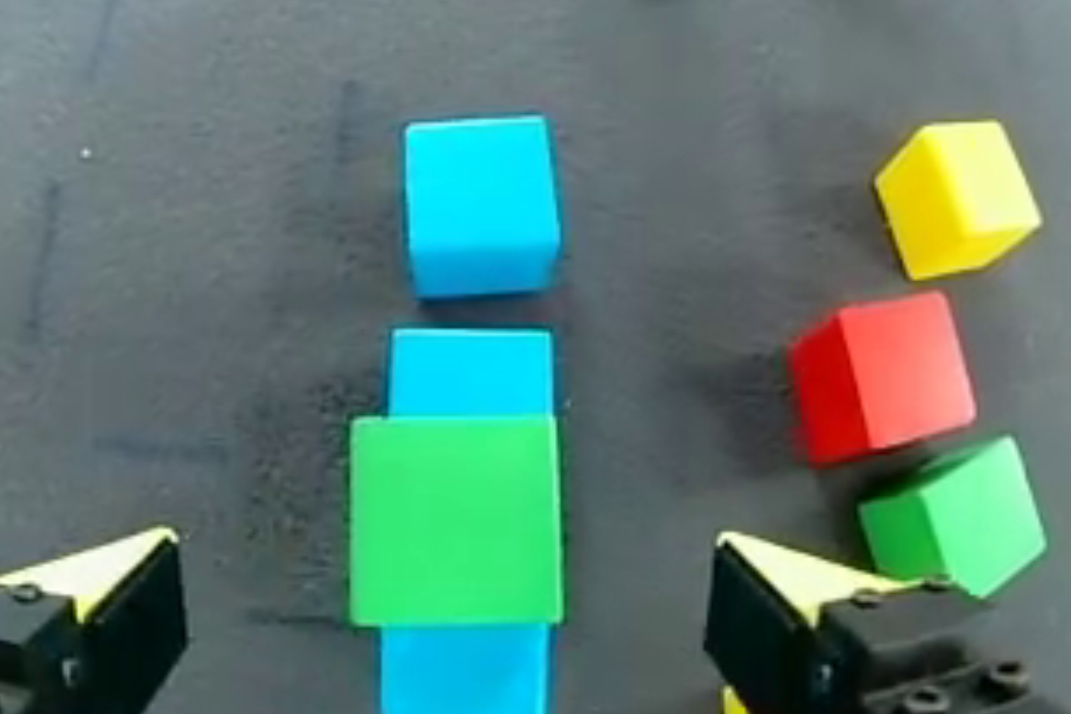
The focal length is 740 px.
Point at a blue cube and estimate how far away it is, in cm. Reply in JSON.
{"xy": [484, 225], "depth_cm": 15.1}
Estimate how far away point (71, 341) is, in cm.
17.6
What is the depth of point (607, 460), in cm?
16.1
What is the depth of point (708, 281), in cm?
17.5
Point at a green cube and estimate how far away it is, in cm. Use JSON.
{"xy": [453, 502], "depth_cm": 10.5}
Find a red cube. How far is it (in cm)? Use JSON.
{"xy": [880, 372], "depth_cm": 13.5}
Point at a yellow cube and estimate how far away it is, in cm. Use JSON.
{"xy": [957, 197], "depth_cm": 14.7}
